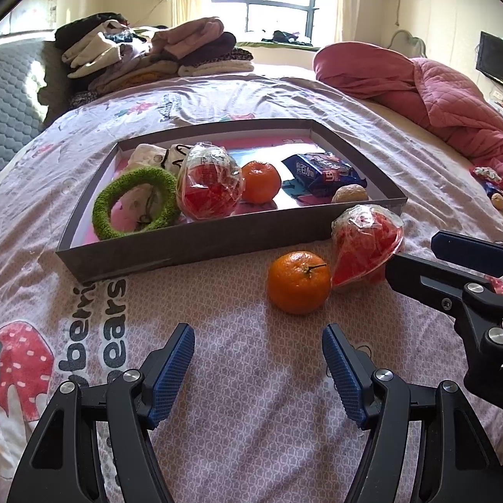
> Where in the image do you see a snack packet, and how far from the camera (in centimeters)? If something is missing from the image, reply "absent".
320,172, 20.0 centimeters
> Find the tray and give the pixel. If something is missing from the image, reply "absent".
202,248
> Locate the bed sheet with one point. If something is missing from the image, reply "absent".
225,321
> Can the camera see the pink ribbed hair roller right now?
No
